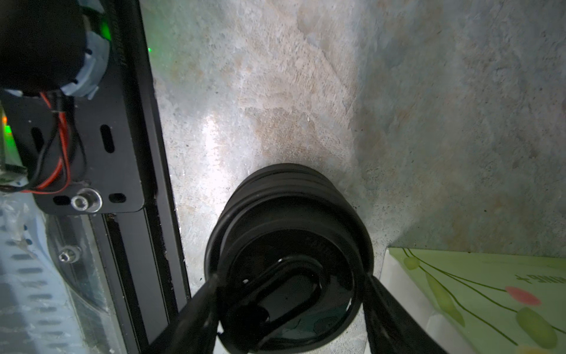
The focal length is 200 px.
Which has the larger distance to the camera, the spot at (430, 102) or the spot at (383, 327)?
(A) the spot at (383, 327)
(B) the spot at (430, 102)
(B)
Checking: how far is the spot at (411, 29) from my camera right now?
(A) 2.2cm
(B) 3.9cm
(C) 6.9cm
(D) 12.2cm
(D)
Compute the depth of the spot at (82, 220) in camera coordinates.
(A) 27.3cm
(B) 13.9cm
(B)
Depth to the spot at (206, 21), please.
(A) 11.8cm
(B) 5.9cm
(A)
